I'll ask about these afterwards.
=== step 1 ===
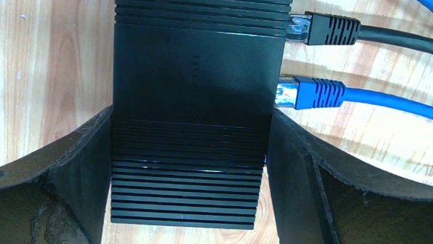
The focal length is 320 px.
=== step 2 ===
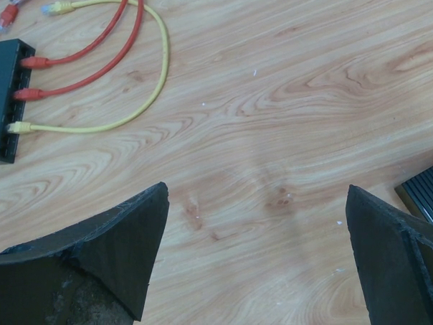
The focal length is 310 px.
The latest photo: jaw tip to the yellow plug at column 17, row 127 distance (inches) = 14.2
